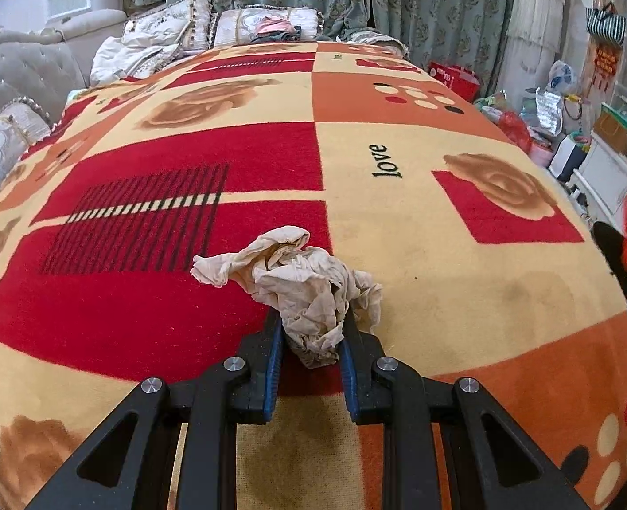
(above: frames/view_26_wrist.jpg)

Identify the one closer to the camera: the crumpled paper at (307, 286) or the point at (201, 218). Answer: The crumpled paper at (307, 286).
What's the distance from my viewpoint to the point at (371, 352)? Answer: Approx. 0.088 meters.
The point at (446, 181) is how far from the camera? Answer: Approx. 0.212 meters.
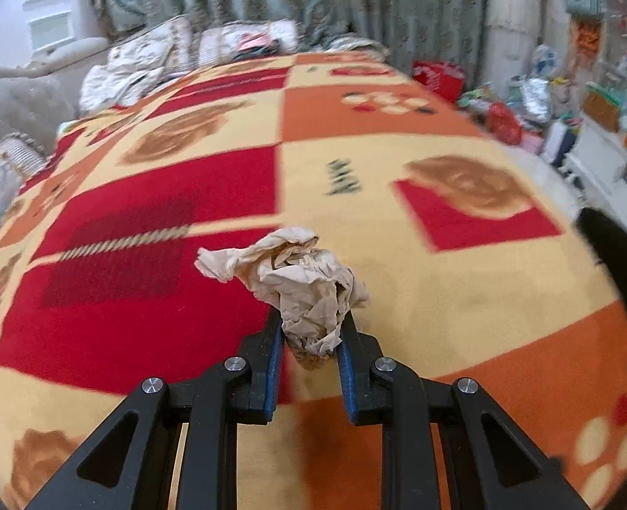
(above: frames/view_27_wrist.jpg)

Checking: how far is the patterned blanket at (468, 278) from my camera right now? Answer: Approx. 0.161 meters.
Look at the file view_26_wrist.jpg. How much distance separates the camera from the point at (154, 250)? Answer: Approx. 0.155 meters.
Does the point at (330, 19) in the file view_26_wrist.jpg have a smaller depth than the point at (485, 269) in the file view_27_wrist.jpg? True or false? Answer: False.
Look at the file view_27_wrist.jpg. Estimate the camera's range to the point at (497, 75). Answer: Approx. 1.459 meters.
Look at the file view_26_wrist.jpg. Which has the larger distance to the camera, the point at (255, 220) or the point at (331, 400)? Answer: The point at (255, 220).
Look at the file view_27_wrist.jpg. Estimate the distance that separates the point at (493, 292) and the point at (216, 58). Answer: Approx. 1.717 meters.
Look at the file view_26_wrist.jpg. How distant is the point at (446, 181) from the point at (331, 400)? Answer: Approx. 0.197 meters.
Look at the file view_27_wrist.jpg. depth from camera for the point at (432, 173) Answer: Approx. 0.242 meters.
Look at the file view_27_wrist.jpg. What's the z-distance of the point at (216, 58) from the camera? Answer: Approx. 1.213 meters.
